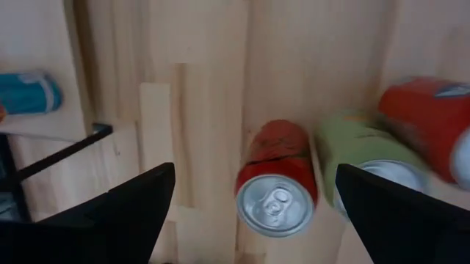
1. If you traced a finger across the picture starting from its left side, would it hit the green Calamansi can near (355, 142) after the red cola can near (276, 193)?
Yes
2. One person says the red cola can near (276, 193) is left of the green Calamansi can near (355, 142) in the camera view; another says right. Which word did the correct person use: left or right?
Left
